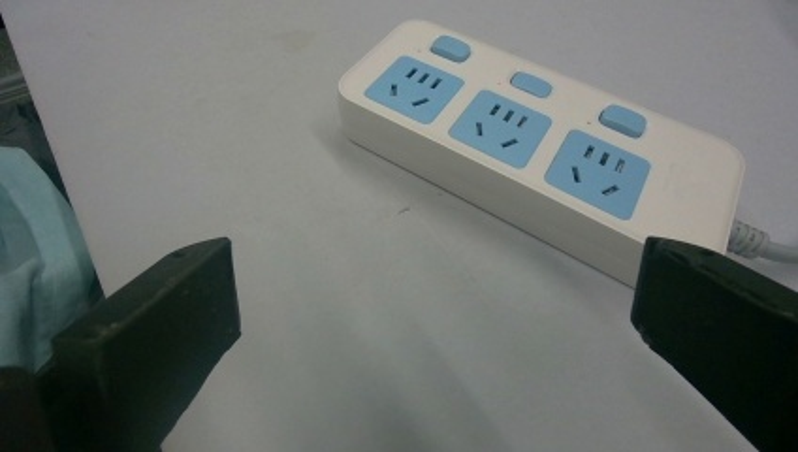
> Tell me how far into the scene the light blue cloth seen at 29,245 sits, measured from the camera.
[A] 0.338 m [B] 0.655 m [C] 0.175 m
C
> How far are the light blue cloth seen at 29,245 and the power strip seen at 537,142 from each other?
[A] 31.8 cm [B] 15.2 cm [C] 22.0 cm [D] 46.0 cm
C
